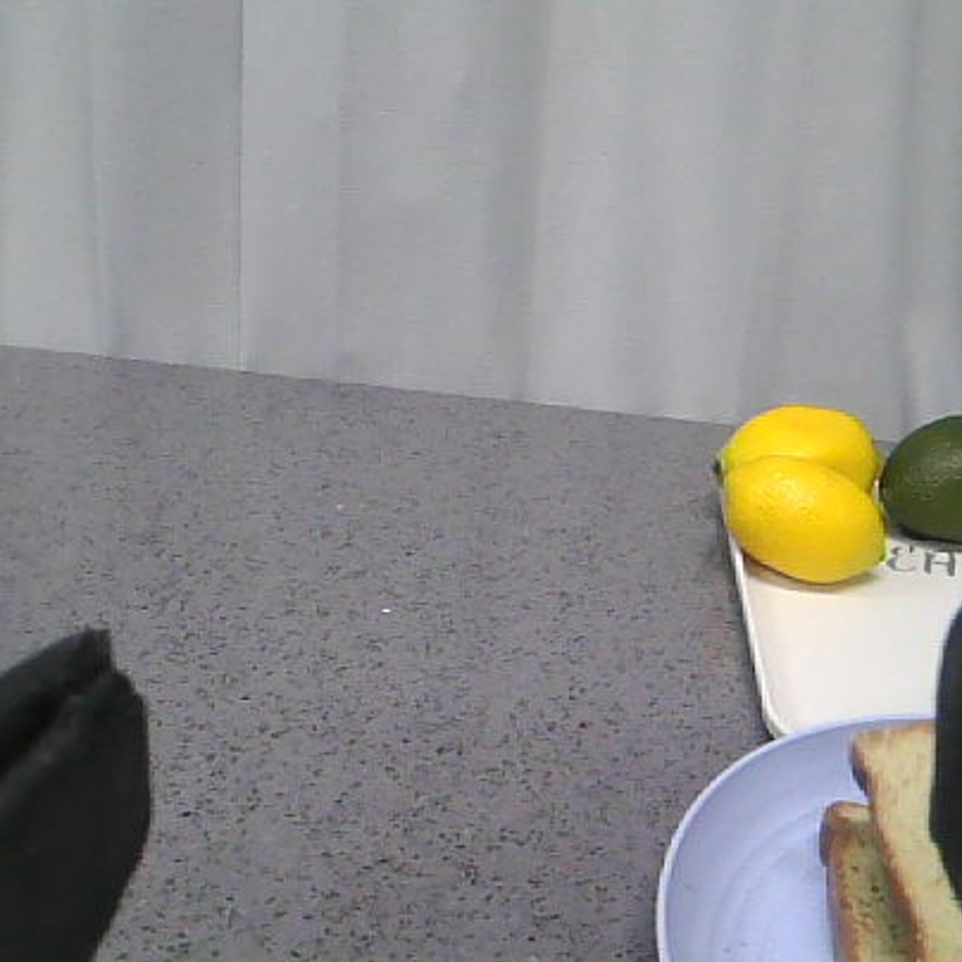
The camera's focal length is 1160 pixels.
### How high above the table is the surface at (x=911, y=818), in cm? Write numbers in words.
six centimetres

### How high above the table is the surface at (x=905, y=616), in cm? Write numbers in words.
zero centimetres

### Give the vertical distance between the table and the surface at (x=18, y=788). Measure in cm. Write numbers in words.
twenty-one centimetres

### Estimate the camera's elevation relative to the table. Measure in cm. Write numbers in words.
twenty-seven centimetres

